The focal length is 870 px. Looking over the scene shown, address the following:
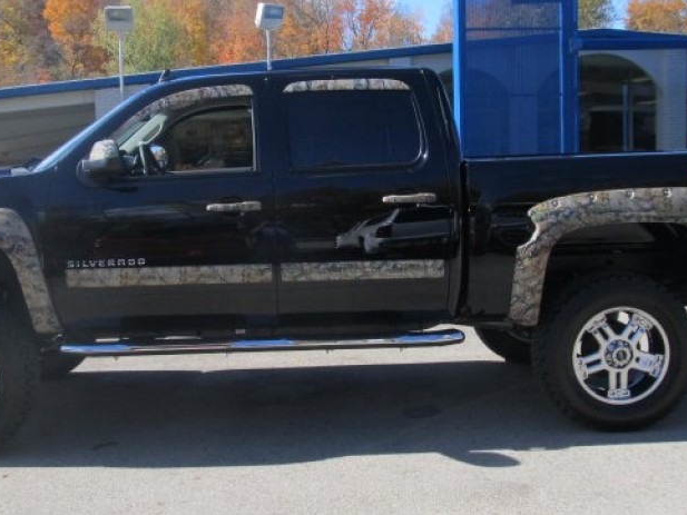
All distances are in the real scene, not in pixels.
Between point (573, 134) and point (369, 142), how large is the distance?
1085cm

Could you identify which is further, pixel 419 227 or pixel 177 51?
pixel 177 51

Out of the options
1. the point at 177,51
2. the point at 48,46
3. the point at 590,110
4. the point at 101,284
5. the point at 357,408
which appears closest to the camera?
the point at 101,284

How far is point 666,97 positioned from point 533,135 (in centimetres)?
833

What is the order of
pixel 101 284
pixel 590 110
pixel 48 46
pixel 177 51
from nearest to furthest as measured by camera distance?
pixel 101 284 < pixel 590 110 < pixel 177 51 < pixel 48 46

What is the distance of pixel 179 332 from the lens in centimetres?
500

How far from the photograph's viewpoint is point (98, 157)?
4688 millimetres

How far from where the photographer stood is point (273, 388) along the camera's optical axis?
6305 millimetres

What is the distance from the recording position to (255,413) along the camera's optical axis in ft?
18.7

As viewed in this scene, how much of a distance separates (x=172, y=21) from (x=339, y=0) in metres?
10.9

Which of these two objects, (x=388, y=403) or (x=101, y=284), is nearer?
(x=101, y=284)

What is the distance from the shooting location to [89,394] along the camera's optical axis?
6267mm

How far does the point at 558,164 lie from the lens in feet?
16.5

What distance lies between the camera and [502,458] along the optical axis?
4.79 m

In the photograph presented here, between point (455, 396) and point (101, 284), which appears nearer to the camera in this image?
point (101, 284)

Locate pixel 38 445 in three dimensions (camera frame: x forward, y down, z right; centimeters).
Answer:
(513, 111, -180)

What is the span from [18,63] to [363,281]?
62.9 metres

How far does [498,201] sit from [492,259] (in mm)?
332

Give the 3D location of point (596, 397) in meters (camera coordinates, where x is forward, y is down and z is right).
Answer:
(5.13, 0.81, 1.45)

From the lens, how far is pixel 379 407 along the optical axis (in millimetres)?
5793

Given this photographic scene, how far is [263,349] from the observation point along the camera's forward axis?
484cm

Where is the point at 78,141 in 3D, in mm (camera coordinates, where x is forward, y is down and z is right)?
(4915, -662, -1516)

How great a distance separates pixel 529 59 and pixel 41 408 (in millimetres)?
11590
